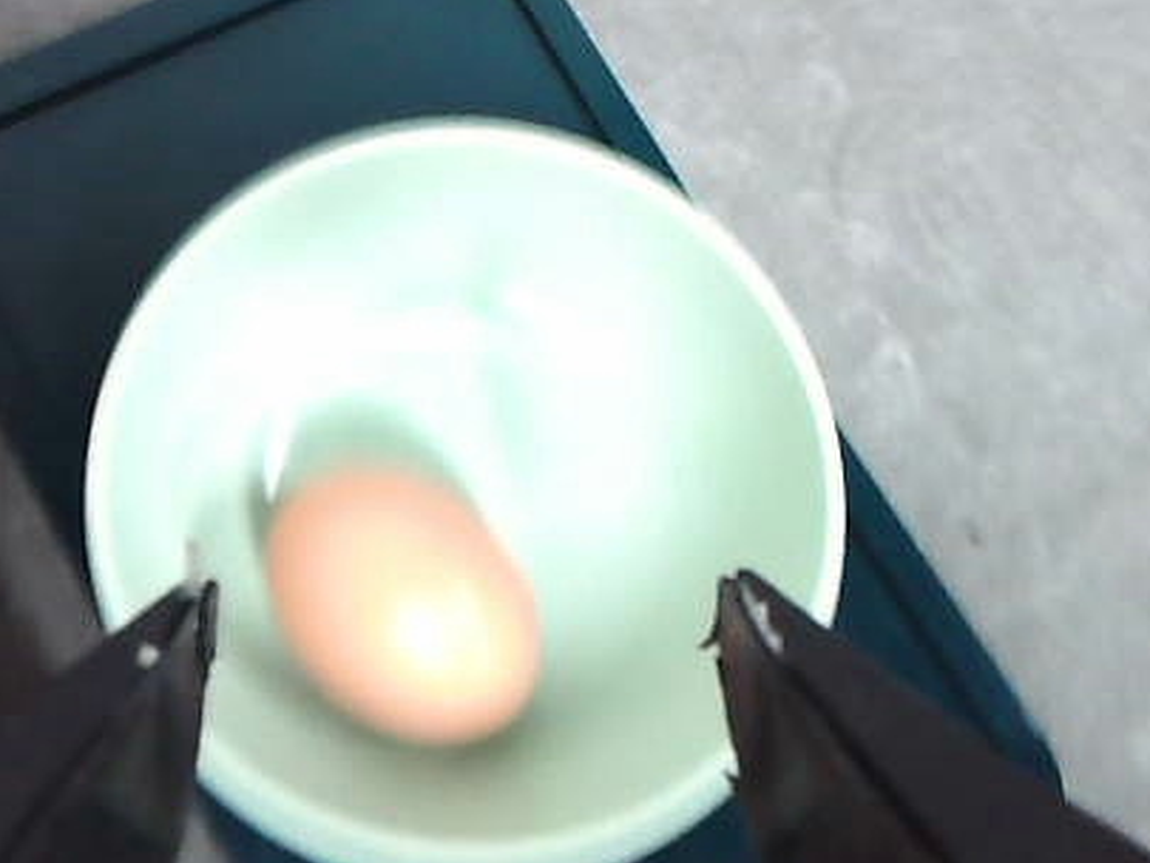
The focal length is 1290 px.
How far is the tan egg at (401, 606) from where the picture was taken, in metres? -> approximately 0.254 m
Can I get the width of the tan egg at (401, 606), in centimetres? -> approximately 6.6 cm
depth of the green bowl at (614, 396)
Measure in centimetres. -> approximately 28.9 cm
